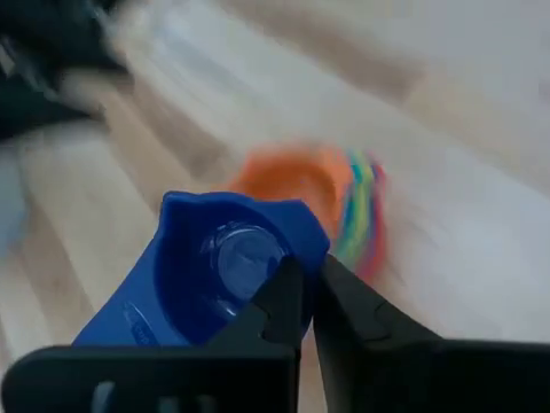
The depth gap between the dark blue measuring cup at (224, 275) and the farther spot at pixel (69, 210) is 9 inches.
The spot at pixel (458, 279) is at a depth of 8 inches.
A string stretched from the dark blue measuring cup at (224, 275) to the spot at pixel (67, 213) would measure 11 inches.
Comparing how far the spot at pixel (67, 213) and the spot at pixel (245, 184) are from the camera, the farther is the spot at pixel (67, 213).
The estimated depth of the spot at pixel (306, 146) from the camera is 10 inches.
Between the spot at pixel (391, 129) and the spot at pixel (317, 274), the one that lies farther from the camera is the spot at pixel (391, 129).
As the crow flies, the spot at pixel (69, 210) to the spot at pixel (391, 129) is 12 inches.
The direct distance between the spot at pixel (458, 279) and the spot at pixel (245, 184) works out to 5 inches.
